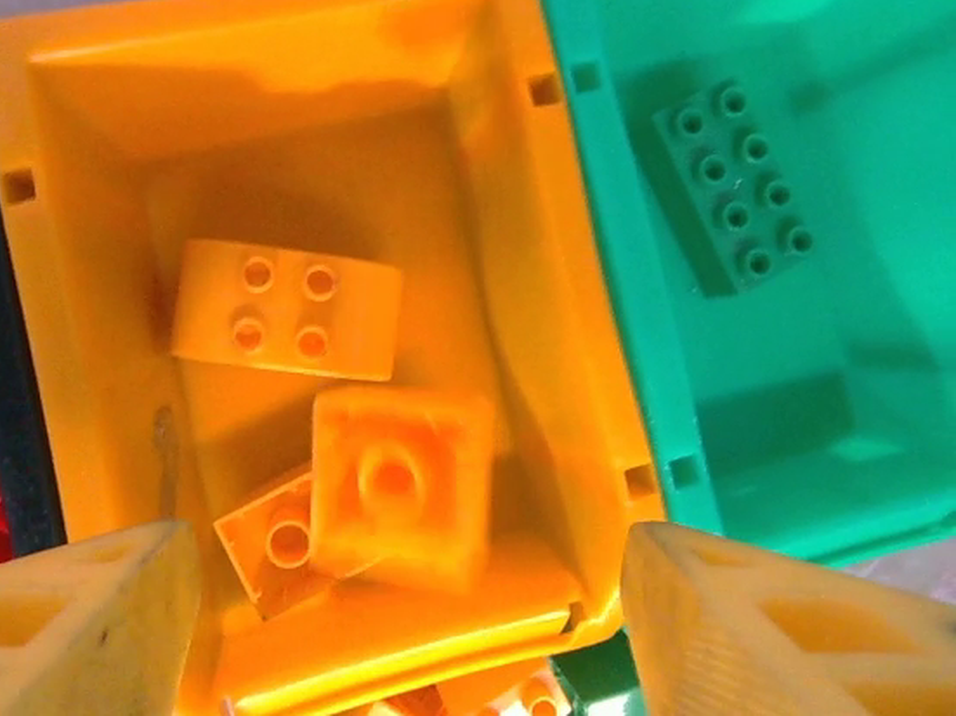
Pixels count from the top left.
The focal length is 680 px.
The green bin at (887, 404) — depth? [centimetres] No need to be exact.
Close to 22 cm.
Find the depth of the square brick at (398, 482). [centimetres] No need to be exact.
About 19 cm from the camera.
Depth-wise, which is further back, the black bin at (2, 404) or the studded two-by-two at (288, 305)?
The studded two-by-two is more distant.
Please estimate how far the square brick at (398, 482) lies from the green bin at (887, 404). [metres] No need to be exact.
Roughly 0.17 m.
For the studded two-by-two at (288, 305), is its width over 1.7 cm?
Yes
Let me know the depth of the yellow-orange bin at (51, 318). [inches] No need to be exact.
Somewhere near 5 in.
